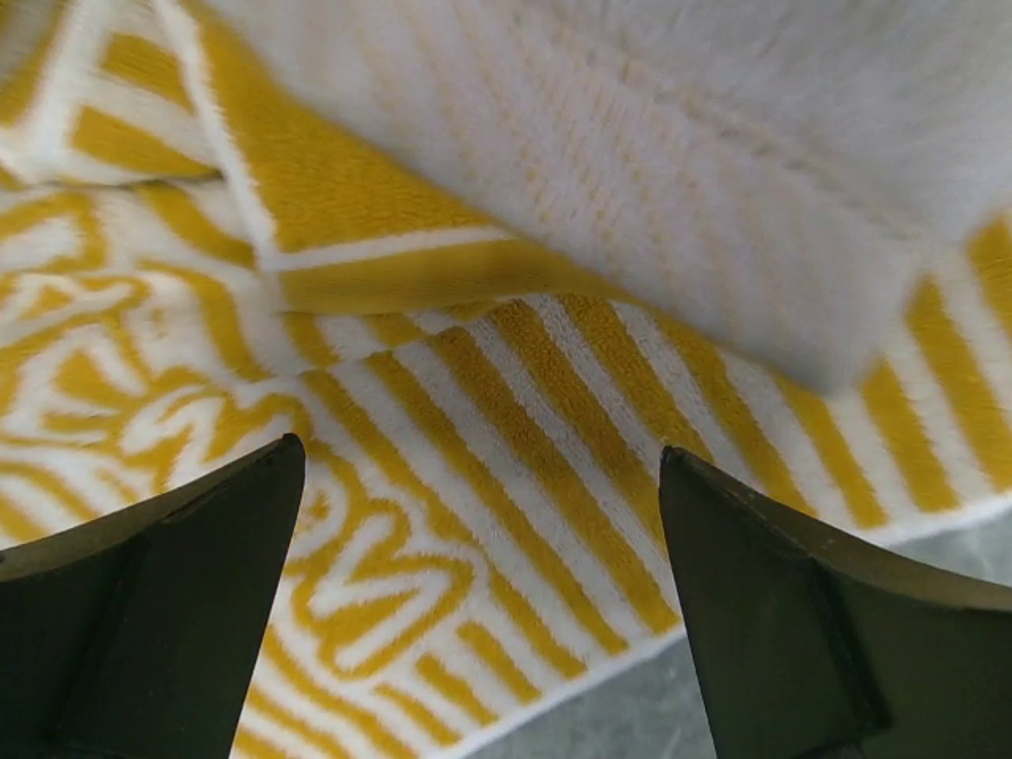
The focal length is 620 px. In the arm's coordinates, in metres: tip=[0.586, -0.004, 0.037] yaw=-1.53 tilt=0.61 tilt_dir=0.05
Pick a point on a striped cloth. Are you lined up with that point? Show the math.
Striped cloth: pixel (212, 252)
Where the gripper would land if it went straight down: (482, 434)
Error right in the picture ≈ -0.063 m
Error up in the picture ≈ 0.048 m
Picture right, in the arm's axes = (cos(yaw), sin(yaw)) = (cos(-1.53), sin(-1.53)) = (0.041, -0.999)
Picture up, in the arm's axes = (-sin(yaw), cos(yaw)) = (0.999, 0.041)
Move = error right × picture right + error up × picture up = -0.063 × (0.041, -0.999) + 0.048 × (0.999, 0.041) = (0.045, 0.065) m
New position = tip + move = (0.586, -0.004) + (0.045, 0.065) = (0.631, 0.061) m
Distance to move = √(0.045² + 0.065²) = 0.079 m
Lined up (within 0.02 m)? 0.079 ≥ 0.02, so no
